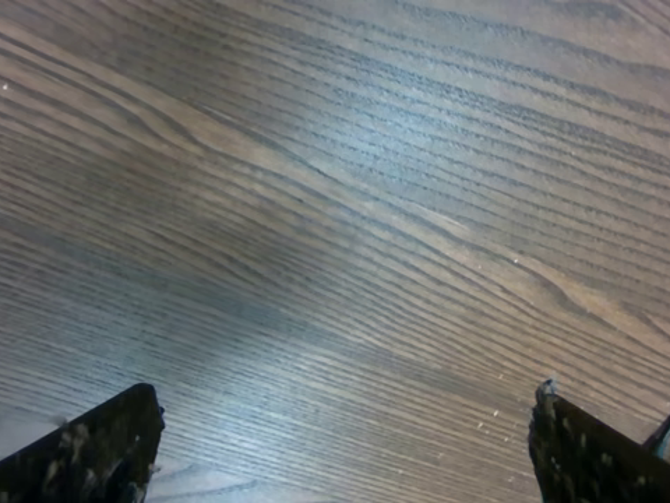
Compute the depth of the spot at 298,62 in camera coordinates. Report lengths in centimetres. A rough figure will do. 19 cm from the camera.
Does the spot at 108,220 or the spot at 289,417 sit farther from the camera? the spot at 289,417
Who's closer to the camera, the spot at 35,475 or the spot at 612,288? That's the spot at 35,475.
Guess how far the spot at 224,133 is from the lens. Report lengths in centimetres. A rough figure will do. That's 19 cm.
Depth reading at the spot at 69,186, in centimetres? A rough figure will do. Close to 19 cm.
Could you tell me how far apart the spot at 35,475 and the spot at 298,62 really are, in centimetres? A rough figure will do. Straight line: 17 cm.
